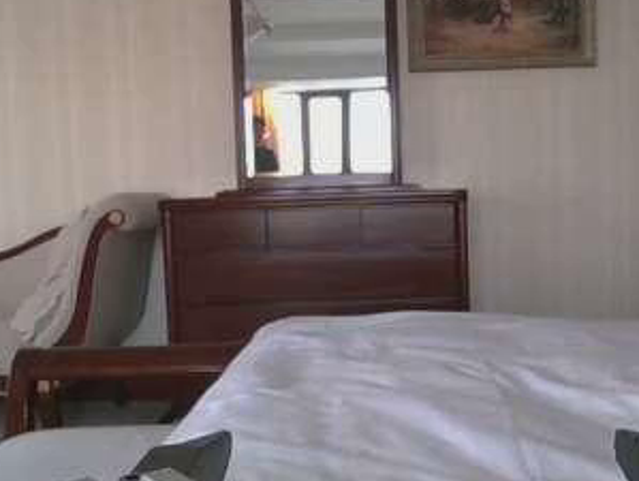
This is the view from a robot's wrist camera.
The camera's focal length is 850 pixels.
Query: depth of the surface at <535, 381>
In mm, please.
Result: 1113 mm, roughly.
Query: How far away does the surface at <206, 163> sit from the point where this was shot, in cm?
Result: Approximately 369.7 cm.
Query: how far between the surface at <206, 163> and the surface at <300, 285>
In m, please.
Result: Roughly 0.811 m in a straight line.
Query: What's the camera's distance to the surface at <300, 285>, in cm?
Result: It's 321.6 cm away.
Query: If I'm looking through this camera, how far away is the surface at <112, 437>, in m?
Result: I'd estimate 1.591 m.
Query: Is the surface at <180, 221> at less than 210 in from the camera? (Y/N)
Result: Y
